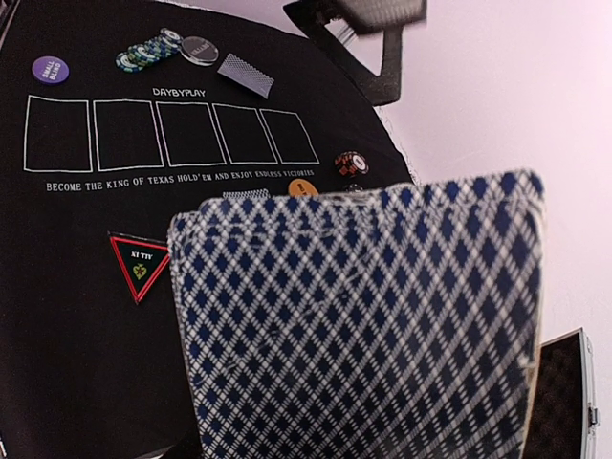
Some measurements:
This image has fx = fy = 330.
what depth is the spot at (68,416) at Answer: From the viewpoint of this photo, the spot at (68,416) is 16.6 cm away.
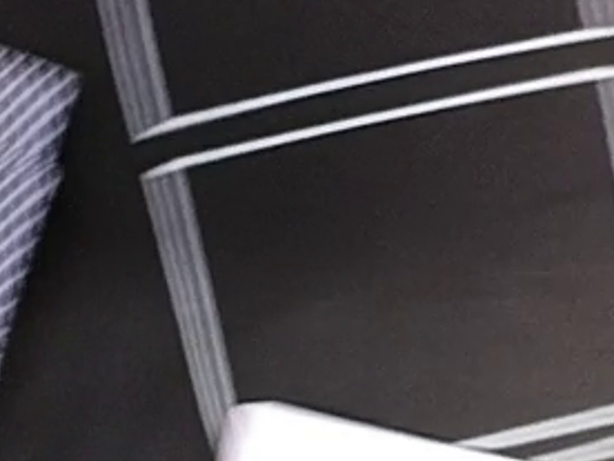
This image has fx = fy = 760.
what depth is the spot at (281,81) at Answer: From the viewpoint of this photo, the spot at (281,81) is 14.2 cm away.
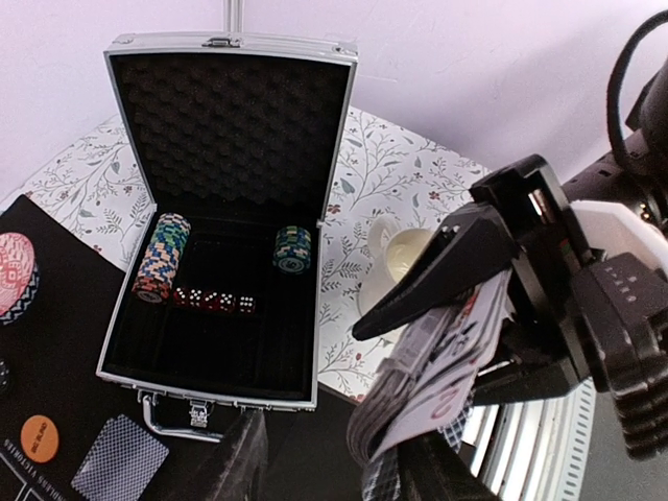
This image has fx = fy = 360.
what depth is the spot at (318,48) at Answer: From the viewpoint of this photo, the spot at (318,48) is 23.9 cm away.
